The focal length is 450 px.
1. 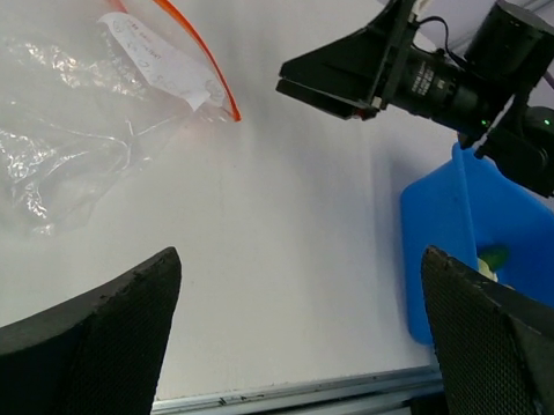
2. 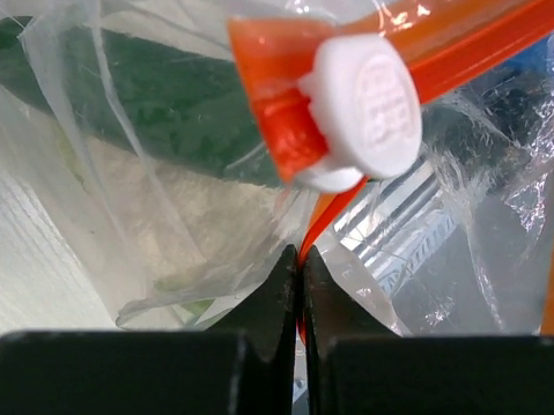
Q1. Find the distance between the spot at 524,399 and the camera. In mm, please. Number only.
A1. 31

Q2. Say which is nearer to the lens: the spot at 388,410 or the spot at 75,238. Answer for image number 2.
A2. spot at 388,410

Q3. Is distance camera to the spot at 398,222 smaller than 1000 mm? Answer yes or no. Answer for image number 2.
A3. yes

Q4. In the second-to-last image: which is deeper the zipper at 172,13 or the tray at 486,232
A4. tray

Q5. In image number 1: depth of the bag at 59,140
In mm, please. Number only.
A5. 392

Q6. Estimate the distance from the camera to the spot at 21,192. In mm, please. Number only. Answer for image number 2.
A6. 238

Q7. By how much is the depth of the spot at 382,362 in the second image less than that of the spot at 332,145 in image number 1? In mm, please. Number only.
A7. 606

